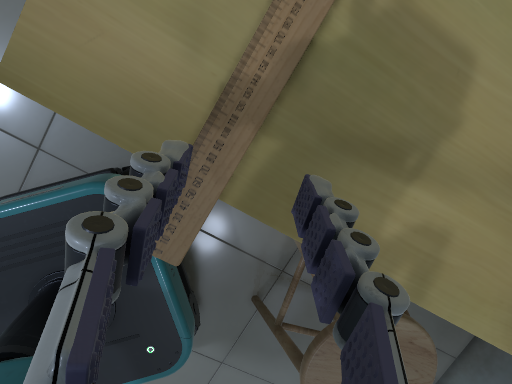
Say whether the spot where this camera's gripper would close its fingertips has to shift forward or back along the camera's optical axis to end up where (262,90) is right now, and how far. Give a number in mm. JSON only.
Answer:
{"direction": "forward", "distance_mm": 78}

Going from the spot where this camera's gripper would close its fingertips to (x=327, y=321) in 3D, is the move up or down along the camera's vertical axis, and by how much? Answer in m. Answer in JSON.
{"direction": "down", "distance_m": 0.040}

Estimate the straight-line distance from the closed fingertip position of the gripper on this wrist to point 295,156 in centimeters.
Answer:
10.5

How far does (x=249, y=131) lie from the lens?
234 mm

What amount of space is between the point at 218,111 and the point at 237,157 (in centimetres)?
3.4

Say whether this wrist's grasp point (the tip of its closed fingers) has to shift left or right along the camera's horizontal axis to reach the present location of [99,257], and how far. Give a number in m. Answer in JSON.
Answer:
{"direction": "left", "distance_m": 0.031}

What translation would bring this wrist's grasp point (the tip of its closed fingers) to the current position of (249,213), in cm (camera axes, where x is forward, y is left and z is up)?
(10.3, 0.0, -1.4)

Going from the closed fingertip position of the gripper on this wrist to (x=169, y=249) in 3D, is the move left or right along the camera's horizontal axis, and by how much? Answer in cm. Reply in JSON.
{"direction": "left", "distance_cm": 5.9}

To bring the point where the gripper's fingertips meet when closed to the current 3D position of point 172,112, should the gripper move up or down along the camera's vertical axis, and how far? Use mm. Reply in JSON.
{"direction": "up", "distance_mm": 56}

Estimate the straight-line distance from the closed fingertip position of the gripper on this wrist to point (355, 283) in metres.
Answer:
0.061

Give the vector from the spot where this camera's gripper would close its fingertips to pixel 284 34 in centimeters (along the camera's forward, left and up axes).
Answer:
(7.0, -2.4, 10.4)

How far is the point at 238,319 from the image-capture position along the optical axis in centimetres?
114.9

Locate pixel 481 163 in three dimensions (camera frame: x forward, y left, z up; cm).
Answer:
(26.1, -17.4, 2.2)

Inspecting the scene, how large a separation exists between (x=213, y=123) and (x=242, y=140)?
2.3 cm

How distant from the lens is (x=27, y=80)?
0.214m

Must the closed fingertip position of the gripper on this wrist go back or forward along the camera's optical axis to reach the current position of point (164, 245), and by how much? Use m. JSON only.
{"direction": "forward", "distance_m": 0.100}

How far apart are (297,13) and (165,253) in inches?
7.41

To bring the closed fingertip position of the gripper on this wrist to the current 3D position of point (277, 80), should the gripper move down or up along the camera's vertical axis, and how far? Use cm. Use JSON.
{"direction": "up", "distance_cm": 7.7}

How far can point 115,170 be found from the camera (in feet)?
2.974

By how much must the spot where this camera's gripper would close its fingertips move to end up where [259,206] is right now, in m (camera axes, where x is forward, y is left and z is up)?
(0.103, -0.008, -0.009)
